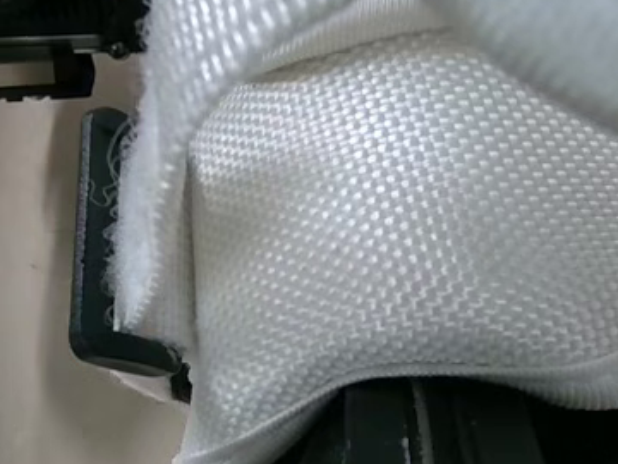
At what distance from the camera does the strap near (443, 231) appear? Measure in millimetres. Along the camera's viewing axis, the strap near (443, 231) is 71 millimetres out.
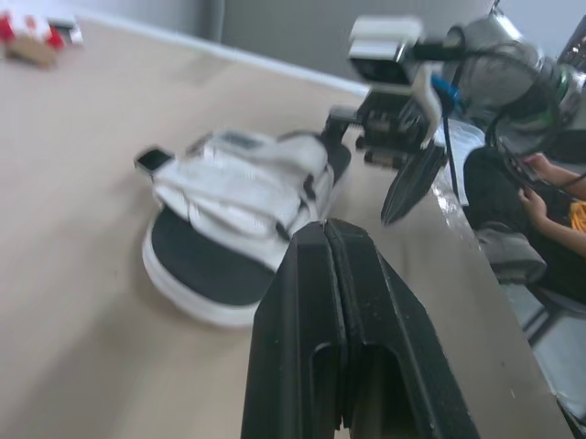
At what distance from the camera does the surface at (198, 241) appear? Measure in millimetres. Along the camera's viewing axis, the surface at (198, 241) is 209 millimetres out.
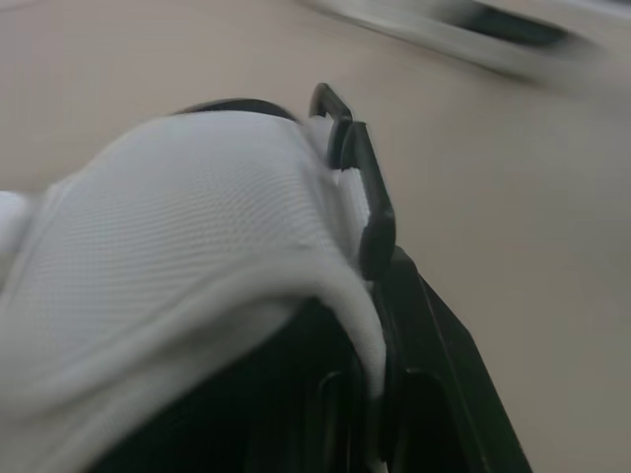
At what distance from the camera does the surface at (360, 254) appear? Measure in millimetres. Along the camera's viewing axis, the surface at (360, 254) is 66 millimetres out.
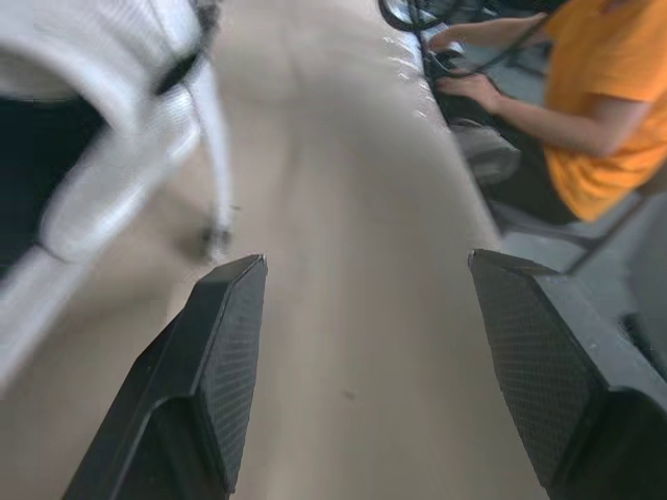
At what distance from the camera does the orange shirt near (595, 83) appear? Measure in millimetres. Along the camera's viewing axis, the orange shirt near (595, 83) is 829 millimetres out.
